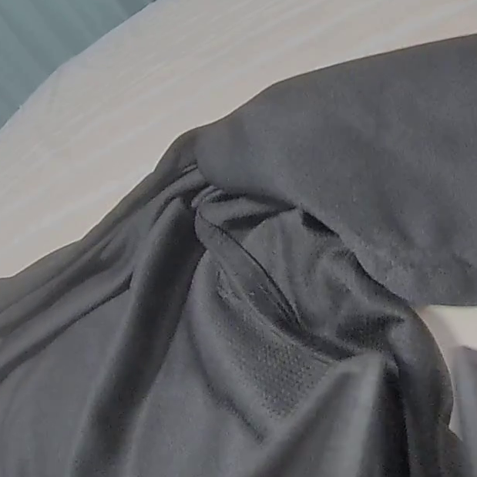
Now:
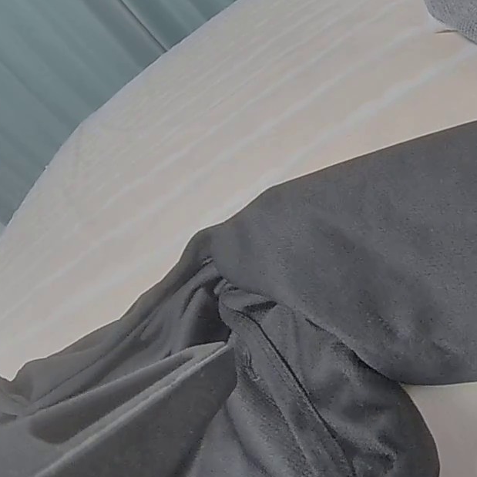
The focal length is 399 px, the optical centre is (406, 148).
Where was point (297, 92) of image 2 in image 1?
[298, 28]
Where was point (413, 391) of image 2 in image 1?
[424, 310]
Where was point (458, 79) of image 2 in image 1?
out of view
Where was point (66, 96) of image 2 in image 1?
[48, 39]
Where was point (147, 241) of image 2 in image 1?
[119, 167]
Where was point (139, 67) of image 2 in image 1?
[126, 16]
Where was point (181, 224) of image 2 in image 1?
[160, 141]
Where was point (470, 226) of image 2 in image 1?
out of view
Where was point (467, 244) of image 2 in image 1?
out of view
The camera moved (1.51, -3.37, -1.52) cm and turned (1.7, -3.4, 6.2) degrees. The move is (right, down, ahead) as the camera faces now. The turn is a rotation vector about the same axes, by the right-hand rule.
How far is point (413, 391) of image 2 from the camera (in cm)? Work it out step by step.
In image 1: (424, 310)
Lens distortion: too large to triangulate
Depth ~ 13.1 cm
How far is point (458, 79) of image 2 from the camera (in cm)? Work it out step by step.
In image 1: out of view, so can't triangulate
Depth ~ 24.9 cm
